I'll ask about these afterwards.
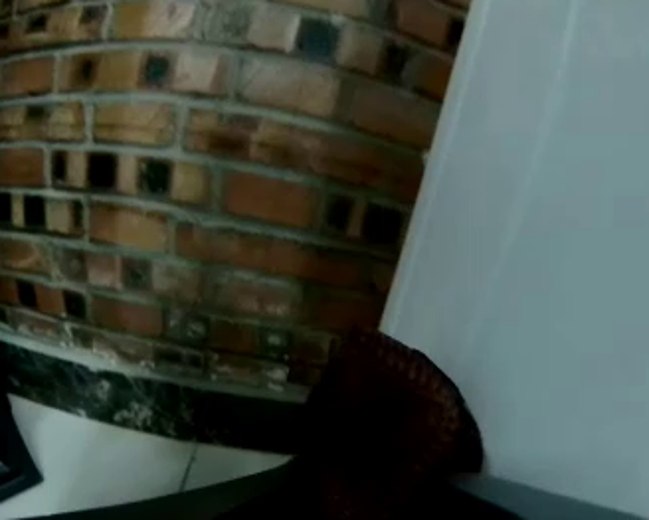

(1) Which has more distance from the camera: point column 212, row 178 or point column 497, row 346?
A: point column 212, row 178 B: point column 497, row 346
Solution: A
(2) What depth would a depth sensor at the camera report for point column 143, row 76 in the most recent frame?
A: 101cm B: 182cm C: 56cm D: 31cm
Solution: D
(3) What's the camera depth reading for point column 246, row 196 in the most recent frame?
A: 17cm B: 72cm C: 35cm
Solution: C
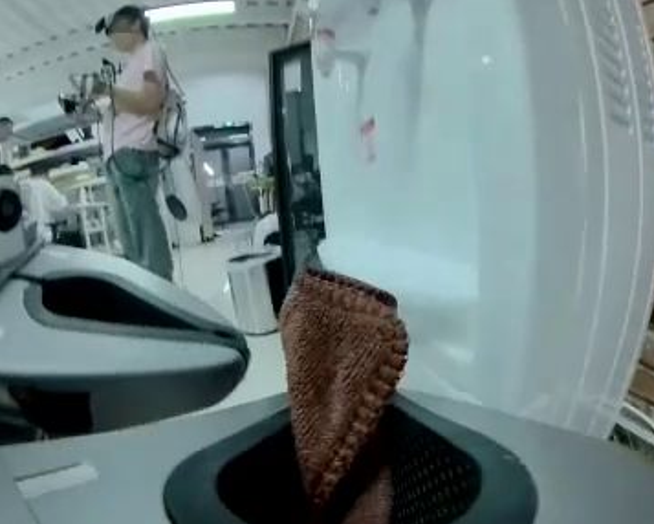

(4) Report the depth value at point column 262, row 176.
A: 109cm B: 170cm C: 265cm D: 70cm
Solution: C
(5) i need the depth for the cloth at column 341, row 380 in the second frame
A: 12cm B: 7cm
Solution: B
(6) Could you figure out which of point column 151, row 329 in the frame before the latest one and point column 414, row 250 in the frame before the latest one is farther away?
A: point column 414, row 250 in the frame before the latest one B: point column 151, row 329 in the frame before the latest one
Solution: B
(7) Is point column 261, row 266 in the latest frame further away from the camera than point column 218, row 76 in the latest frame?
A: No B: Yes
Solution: A
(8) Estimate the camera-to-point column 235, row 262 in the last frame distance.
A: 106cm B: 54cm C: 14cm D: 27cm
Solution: A
